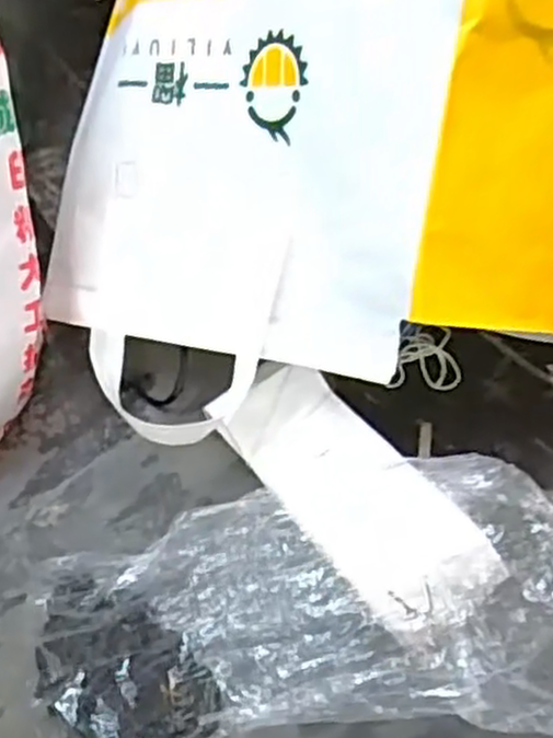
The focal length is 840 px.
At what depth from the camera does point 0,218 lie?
18.65 inches

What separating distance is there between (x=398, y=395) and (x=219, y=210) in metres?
0.17

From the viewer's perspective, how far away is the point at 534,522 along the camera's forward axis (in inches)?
15.92

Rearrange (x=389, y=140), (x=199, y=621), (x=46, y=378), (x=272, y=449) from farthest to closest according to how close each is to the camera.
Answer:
1. (x=46, y=378)
2. (x=272, y=449)
3. (x=389, y=140)
4. (x=199, y=621)

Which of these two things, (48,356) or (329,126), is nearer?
(329,126)

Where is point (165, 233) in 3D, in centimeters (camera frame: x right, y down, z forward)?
(-7.2, -8.5, 55.1)

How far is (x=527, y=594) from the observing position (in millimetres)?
388

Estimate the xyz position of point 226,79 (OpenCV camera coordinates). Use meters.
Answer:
(-0.032, -0.168, 0.528)

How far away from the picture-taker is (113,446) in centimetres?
56.0

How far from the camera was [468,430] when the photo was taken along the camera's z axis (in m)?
0.57

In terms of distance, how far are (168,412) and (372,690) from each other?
24.6 cm

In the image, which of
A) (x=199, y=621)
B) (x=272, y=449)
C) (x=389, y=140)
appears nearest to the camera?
(x=199, y=621)

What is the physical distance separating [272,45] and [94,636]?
343 mm

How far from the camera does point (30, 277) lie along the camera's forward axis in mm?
503

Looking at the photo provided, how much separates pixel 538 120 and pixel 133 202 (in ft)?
0.80

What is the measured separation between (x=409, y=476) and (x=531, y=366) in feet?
0.52

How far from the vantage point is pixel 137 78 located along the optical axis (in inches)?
21.79

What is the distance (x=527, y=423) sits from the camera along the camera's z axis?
1.908 ft

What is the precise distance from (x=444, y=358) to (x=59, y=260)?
11.08 inches

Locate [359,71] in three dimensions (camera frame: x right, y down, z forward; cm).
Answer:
(4.1, -15.2, 47.4)

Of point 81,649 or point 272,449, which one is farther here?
point 272,449

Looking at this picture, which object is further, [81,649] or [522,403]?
[522,403]

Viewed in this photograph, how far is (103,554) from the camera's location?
51.6 cm
